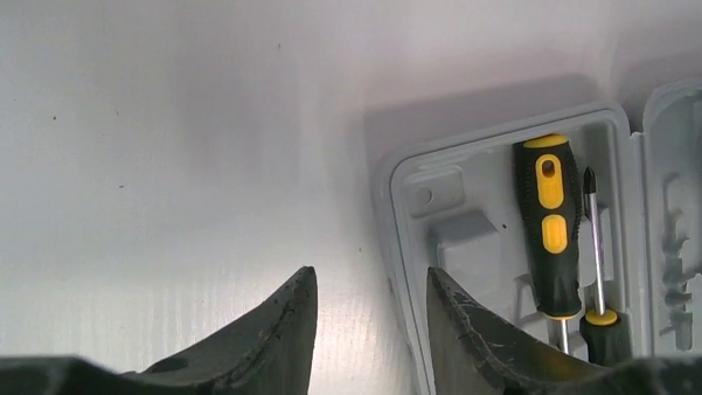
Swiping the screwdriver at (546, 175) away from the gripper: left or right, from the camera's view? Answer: Right.
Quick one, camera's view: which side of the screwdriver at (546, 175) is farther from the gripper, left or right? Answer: Right.
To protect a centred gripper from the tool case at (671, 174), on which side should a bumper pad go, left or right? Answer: Right.
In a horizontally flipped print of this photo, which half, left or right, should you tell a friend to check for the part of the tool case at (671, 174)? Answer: Left.
